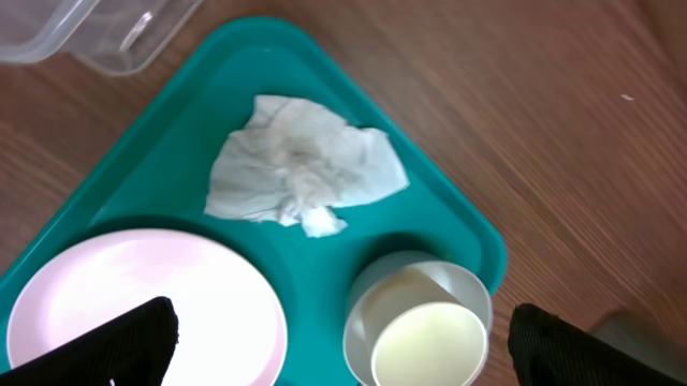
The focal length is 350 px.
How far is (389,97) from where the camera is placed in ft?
0.87

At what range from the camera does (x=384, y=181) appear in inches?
10.69

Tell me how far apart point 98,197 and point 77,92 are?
0.229 feet

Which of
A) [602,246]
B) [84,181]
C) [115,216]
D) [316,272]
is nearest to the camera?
[84,181]

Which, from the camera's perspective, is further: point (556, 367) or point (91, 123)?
point (91, 123)

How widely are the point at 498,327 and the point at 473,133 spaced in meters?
0.20

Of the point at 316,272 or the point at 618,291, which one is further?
the point at 618,291

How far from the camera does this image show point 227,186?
0.25 metres

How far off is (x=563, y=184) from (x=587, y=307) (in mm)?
149

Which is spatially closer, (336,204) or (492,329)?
(336,204)

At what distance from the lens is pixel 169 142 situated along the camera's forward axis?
241mm

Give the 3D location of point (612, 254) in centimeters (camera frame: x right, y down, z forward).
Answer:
(27.5, 6.2, 35.4)

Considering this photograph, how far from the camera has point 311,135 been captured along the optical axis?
0.25 meters

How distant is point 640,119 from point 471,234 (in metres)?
0.19

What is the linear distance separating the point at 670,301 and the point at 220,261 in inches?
19.01

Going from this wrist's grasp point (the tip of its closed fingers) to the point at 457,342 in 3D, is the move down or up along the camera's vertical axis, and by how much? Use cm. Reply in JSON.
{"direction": "down", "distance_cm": 6.2}

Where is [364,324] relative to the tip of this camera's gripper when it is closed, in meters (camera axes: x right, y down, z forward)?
(0.014, 0.052, 0.135)

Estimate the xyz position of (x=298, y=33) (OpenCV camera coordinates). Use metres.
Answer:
(-0.030, -0.104, 0.226)

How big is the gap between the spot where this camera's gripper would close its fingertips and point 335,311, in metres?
0.22

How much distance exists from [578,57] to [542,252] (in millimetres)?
177

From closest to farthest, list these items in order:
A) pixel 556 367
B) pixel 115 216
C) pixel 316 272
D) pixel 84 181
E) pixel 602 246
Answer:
1. pixel 556 367
2. pixel 84 181
3. pixel 115 216
4. pixel 316 272
5. pixel 602 246

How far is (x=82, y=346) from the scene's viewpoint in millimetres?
65

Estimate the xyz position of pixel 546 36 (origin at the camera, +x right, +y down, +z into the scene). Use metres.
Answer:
(0.162, -0.126, 0.277)

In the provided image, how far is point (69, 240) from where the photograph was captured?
242mm

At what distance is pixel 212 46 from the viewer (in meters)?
0.22

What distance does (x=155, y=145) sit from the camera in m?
0.24

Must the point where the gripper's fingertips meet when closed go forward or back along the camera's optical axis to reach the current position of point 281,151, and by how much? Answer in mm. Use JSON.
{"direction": "forward", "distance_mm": 152}
